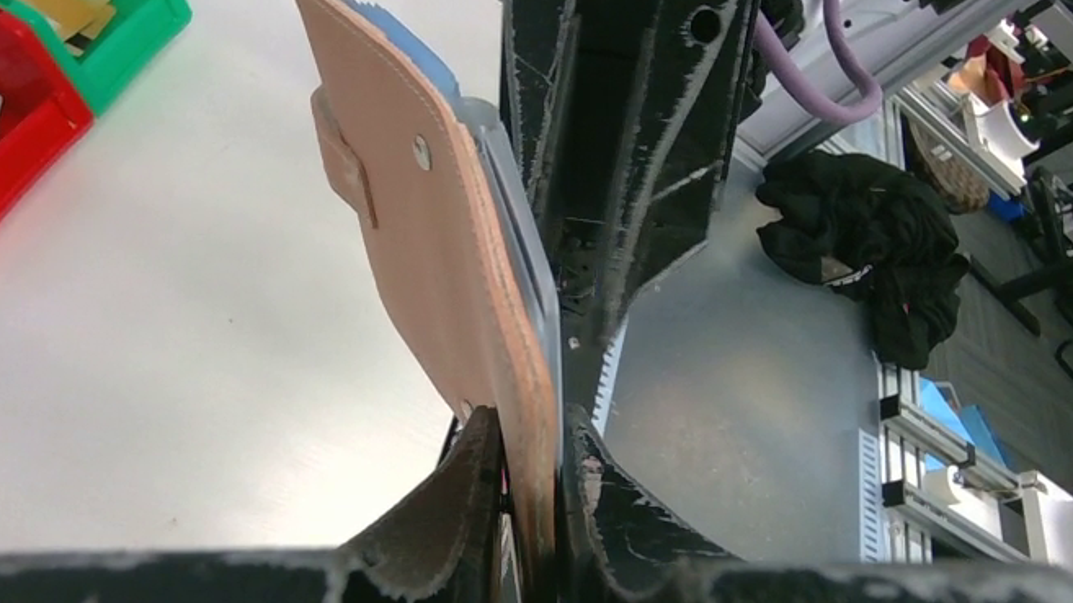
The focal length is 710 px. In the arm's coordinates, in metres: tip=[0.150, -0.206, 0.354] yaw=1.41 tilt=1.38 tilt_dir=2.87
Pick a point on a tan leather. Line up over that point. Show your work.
Tan leather: pixel (431, 231)
Where the gripper would land: (242, 588)
Gap right in the image ≈ -0.028 m, ignoring height (the point only appears right of the landing spot because of the viewpoint)
Gap up in the image ≈ 0.032 m
Image right, in the arm's axes = (cos(yaw), sin(yaw)) = (cos(1.41), sin(1.41)) = (0.160, 0.987)
Image up, in the arm's axes = (-sin(yaw), cos(yaw)) = (-0.987, 0.160)
Move = gap right × image right + gap up × image up = -0.028 × (0.160, 0.987) + 0.032 × (-0.987, 0.160) = (-0.036, -0.023) m
New position = tip + move = (0.150, -0.206) + (-0.036, -0.023) = (0.114, -0.229) m
Distance to move = √((-0.036)² + (-0.023)²) = 0.043 m
Already lined up (within 0.02 m)? 0.043 ≥ 0.02, so no
